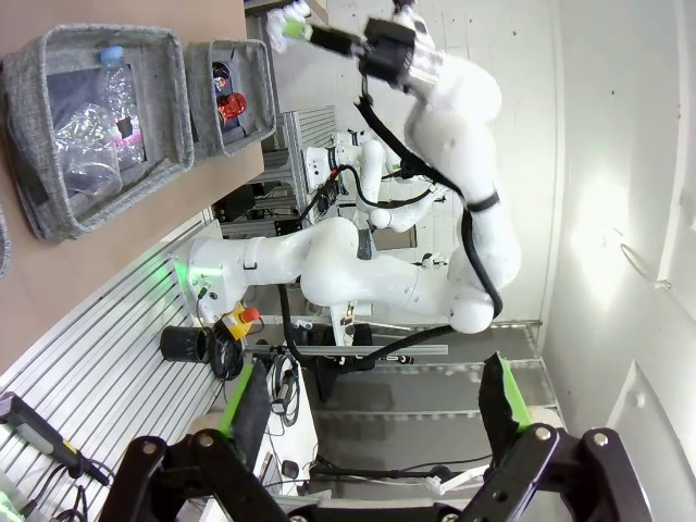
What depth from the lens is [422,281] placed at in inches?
30.63

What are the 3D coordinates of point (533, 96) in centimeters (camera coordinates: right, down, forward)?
(162.5, -153.8, 306.8)

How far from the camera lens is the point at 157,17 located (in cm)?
51.7

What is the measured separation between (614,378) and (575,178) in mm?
1685

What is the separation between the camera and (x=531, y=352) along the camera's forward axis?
370.8cm

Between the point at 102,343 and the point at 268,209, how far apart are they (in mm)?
2106

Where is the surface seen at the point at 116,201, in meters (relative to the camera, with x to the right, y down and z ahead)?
(-0.278, -0.077, 0.404)

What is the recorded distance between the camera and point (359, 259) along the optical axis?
2.757ft

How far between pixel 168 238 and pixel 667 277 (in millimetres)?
2286

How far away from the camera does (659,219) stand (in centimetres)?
170.4

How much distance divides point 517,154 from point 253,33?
2648 mm

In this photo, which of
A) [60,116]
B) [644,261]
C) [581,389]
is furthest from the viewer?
[581,389]

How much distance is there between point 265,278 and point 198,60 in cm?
49.7

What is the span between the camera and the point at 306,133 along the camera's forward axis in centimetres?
200.7

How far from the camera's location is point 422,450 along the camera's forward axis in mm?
2811

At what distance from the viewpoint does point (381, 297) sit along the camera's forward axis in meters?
0.81

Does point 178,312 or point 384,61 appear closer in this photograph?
point 384,61

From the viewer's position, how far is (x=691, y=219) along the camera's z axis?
142.4 cm

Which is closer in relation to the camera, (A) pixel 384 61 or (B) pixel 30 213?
(B) pixel 30 213

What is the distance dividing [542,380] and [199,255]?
357.0 centimetres

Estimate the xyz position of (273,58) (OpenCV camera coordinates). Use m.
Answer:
(-0.749, -1.978, 3.327)

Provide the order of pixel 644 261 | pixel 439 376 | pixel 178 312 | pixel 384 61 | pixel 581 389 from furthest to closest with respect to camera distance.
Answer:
pixel 439 376, pixel 581 389, pixel 644 261, pixel 178 312, pixel 384 61

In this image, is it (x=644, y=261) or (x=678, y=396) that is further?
(x=644, y=261)
